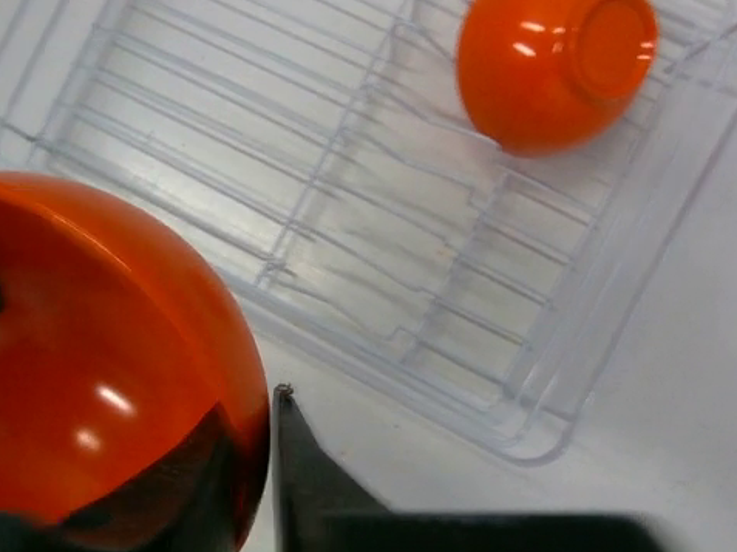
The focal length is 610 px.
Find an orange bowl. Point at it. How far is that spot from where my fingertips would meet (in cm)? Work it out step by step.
Where the fingertips would meet: at (257, 409), depth ≈ 14.9 cm
Orange bowl: at (556, 39), depth ≈ 29.9 cm
Forward = object depth − fingertip depth = 29.9 − 14.9 = 15.0 cm
Right of the fingertips ≈ 14.3 cm
Down from the fingertips ≈ -16.5 cm
Total distance = √(forward² + right² + down²) = √(15.0² + 14.3² + (-16.5)²) = 26.5 cm
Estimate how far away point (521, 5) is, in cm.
30.8
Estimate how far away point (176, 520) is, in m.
0.076
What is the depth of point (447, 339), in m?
0.406
